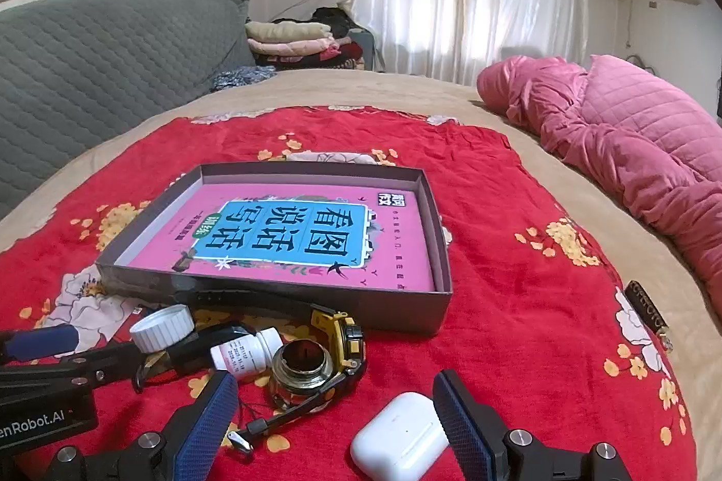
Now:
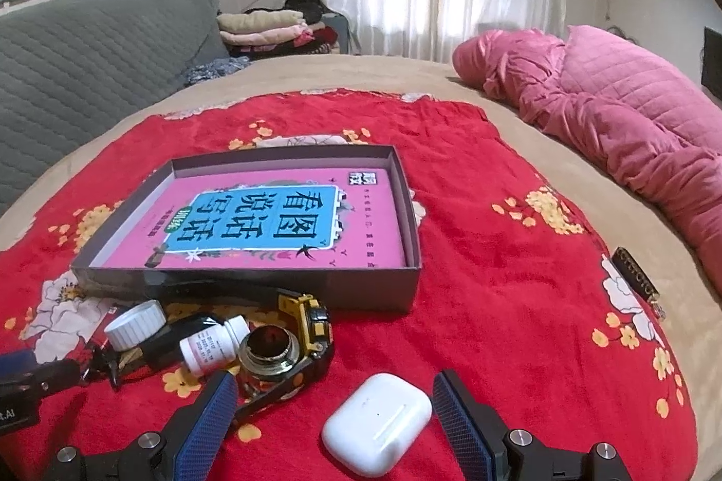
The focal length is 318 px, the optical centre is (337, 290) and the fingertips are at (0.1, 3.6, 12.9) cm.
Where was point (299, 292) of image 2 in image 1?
[333, 309]
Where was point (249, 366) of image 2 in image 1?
[282, 378]
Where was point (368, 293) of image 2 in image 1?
[400, 315]
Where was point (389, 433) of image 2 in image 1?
[416, 449]
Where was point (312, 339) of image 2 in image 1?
[346, 356]
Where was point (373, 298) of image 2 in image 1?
[405, 320]
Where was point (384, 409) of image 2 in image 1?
[412, 427]
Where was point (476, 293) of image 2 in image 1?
[498, 319]
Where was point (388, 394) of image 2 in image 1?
[416, 413]
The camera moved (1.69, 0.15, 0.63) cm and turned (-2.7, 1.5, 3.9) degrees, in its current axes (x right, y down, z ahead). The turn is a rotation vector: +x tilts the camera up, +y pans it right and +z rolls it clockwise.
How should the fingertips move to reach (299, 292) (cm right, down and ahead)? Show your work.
In image 1: (333, 309)
Lens distortion: small
Without the rotation = (333, 309) rotated by (2.7, -1.5, -3.9) degrees = (325, 295)
Shift in x = 325 - 299 = 26 px
Pixels from centre = 325 - 337 = -12 px
Depth = (focal length × move right - pixels from centre × move ahead) / shift = (318 × 1.69 - (-12) × 0.63) / 26 = (537.42 - (-7.56)) / 26 = 544.98 / 26 = 21.0 cm
Right of the camera = (x - centre x) × depth / focal length = (299 - 337) × 21.0 / 318 = -2.5 cm
Down from the camera = (y - centre y) × depth / focal length = (292 - 290) × 21.0 / 318 = 0.1 cm
From the fingertips = (right, down, depth) - fingertips = (-2.5, 0.1, 21.0) - (0.1, 3.6, 12.9) = (-2.6, -3.5, 8.1) cm
Between the fingers? no
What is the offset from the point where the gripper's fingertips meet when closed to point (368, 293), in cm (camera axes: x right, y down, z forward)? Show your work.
In image 1: (400, 315)
Lens distortion: small
Without the rotation = (400, 315) rotated by (2.7, -1.5, -3.9) degrees = (392, 296)
Shift in x = 392 - 368 = 24 px
Pixels from centre = 392 - 337 = 55 px
Depth = (focal length × move right - pixels from centre × move ahead) / shift = (318 × 1.69 - 55 × 0.63) / 24 = (537.42 - 34.65) / 24 = 502.77 / 24 = 20.9 cm
Right of the camera = (x - centre x) × depth / focal length = (368 - 337) × 20.9 / 318 = 2.0 cm
Down from the camera = (y - centre y) × depth / focal length = (293 - 290) × 20.9 / 318 = 0.2 cm
From the fingertips = (right, down, depth) - fingertips = (2.0, 0.2, 20.9) - (0.1, 3.6, 12.9) = (1.9, -3.4, 8.0) cm
Between the fingers? no
